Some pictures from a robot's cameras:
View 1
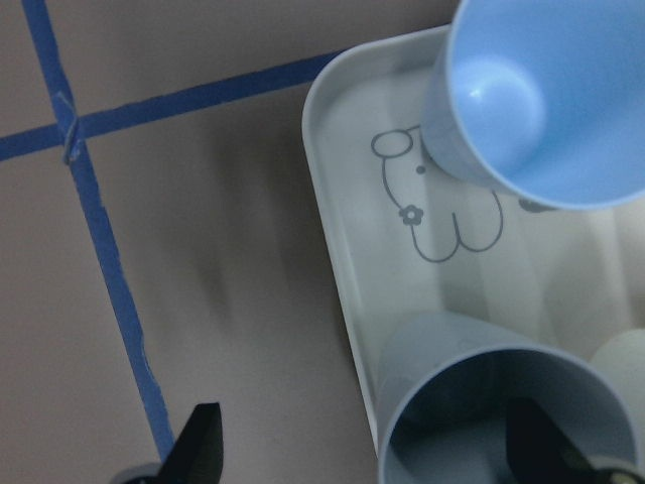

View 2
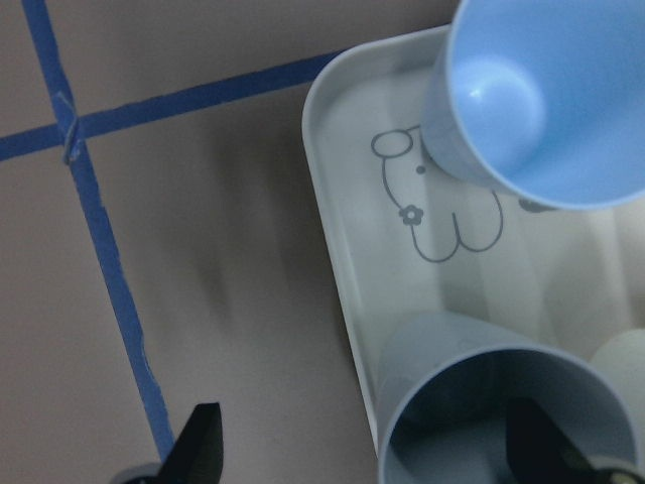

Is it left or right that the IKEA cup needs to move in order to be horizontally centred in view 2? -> Left
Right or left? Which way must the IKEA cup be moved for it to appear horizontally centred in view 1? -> Left
